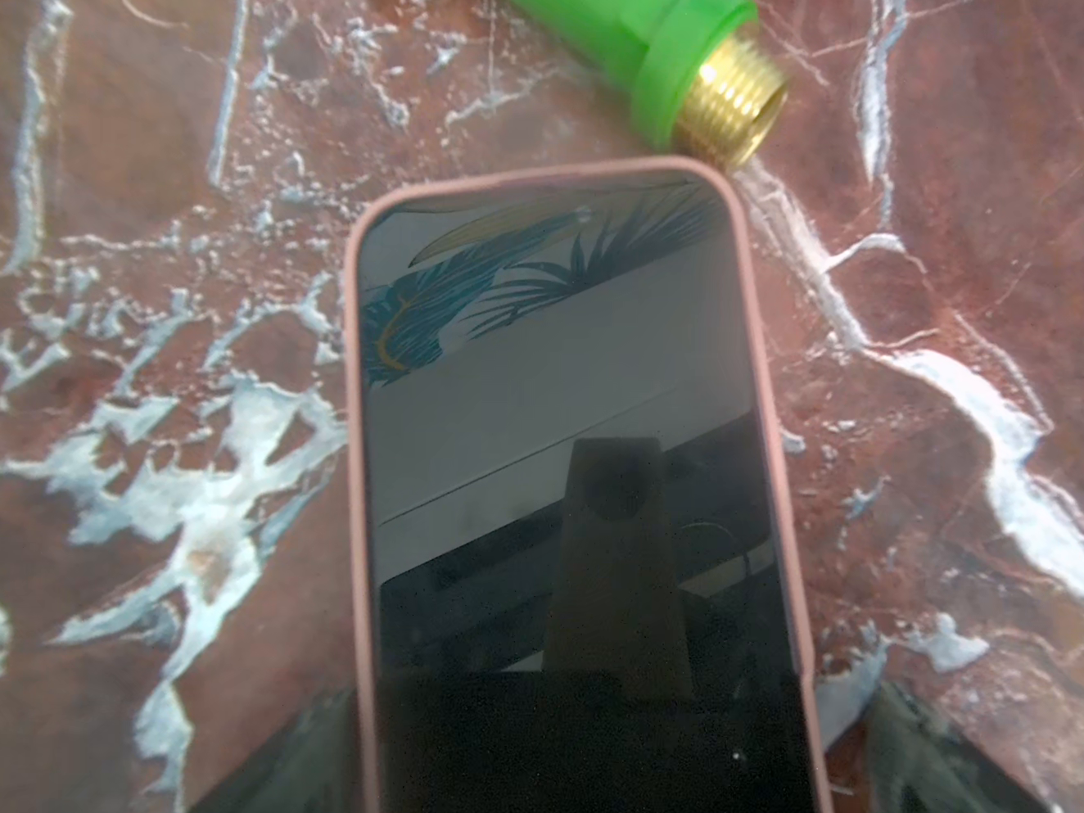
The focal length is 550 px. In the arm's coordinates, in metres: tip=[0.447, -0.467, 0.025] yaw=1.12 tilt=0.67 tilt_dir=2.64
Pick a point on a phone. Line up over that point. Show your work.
Phone: at (575, 453)
Going straight down, the gripper lands at: (611, 706)
Error right in the image ≈ -0.006 m
Error up in the image ≈ 0.040 m
Image right, in the arm's axes = (cos(yaw), sin(yaw)) = (cos(1.12), sin(1.12)) = (0.436, 0.900)
Image up, in the arm's axes = (-sin(yaw), cos(yaw)) = (-0.900, 0.436)
Move = error right · image right + error up · image up = -0.006 · (0.436, 0.900) + 0.040 · (-0.900, 0.436) = (-0.039, 0.012) m
Target = tip + move = (0.447, -0.467) + (-0.039, 0.012) = (0.408, -0.455) m
Length of the move = √((-0.039)² + 0.012²) = 0.041 m
Lined up before moving (within 0.02 m)? 0.041 ≥ 0.02, so no
